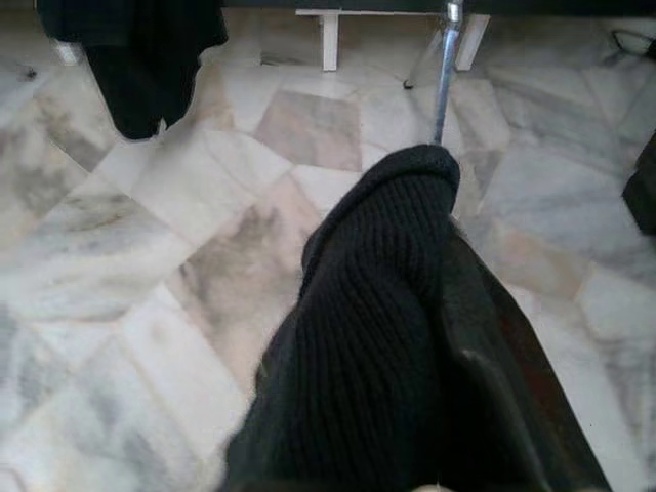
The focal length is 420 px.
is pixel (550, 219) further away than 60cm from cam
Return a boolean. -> True
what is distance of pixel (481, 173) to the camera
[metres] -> Somewhere near 0.959m.
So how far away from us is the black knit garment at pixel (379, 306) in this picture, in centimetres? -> I'd estimate 5.7cm.
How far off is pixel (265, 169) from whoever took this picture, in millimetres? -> The camera is 939mm from pixel (265, 169).
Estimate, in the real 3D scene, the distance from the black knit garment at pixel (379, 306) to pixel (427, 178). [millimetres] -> It's about 26mm.
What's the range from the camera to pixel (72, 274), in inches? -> Around 32.1in.
